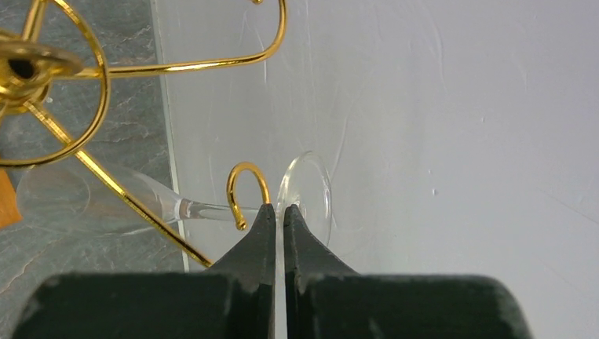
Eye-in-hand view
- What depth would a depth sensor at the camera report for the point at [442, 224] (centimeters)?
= 35.3
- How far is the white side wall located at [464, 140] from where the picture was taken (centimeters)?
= 33.2
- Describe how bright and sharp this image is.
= Evenly lit, slightly soft focus
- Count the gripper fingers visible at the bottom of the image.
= Two
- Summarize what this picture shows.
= A dark two-fingered gripper reaches toward the base of a clear stemmed glass that is beside a shiny gold wire rack, with a plain white surface and a grey marbled surface behind them.
